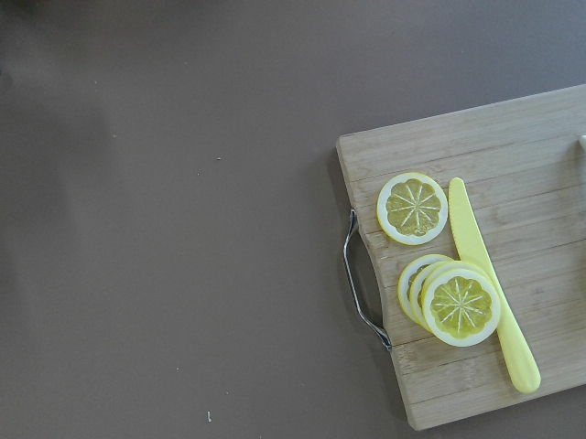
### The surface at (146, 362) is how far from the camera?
33.1 cm

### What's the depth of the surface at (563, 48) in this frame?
39.1 cm

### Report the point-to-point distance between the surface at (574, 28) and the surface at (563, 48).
2.4 cm

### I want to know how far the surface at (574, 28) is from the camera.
39.5 cm

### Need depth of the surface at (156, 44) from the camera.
37.5 cm

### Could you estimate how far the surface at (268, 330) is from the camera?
33.9 cm

